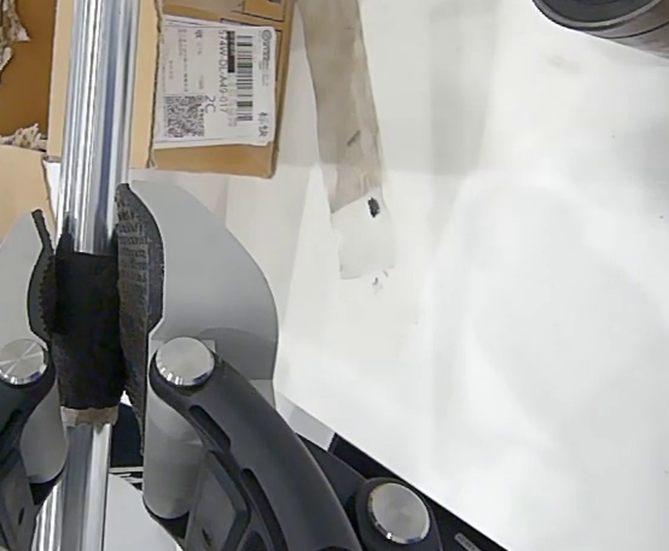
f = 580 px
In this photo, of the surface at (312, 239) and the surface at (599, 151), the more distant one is the surface at (312, 239).
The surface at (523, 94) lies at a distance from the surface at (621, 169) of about 53mm.
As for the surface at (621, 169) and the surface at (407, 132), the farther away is the surface at (407, 132).
